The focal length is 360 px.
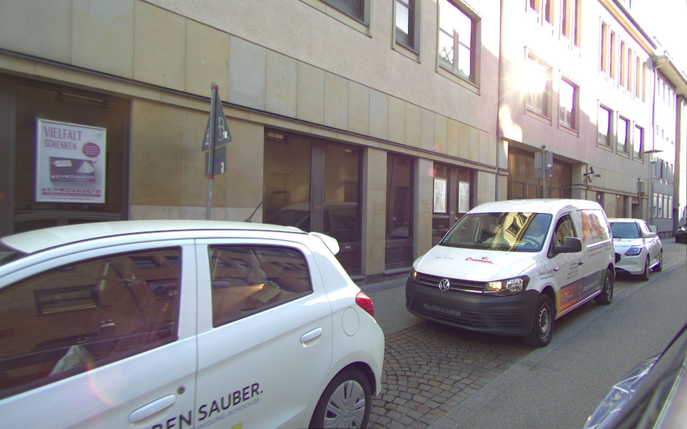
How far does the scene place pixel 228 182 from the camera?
5.21 meters

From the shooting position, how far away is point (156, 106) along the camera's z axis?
4541 millimetres

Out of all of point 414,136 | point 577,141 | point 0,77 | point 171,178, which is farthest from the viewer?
point 577,141

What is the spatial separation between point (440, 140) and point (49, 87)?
7.68 m

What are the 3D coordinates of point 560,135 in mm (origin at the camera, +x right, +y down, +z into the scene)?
(8902, -2896, 14240)

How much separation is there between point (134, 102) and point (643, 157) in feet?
91.6

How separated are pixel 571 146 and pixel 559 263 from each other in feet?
42.7

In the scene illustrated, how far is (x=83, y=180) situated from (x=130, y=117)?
35.6 inches

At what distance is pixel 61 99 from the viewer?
157 inches

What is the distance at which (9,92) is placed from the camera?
3688mm

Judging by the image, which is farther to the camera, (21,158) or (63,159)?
(63,159)

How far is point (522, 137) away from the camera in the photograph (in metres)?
12.2

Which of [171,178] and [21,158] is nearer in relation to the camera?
[21,158]

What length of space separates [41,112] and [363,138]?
4907mm

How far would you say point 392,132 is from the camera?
303 inches

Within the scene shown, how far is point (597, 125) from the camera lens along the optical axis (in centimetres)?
1735

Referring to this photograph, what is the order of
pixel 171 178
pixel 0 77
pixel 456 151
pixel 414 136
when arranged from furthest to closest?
pixel 456 151 → pixel 414 136 → pixel 171 178 → pixel 0 77

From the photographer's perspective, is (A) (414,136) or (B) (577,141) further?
(B) (577,141)

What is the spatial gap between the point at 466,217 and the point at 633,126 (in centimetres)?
2177

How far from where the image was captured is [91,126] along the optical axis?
4.19m

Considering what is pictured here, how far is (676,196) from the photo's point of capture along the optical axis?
27.6 meters

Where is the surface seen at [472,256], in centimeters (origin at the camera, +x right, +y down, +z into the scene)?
(170, 57, 452)

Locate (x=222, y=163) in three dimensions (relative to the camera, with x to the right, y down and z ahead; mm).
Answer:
(-1681, -650, 5118)
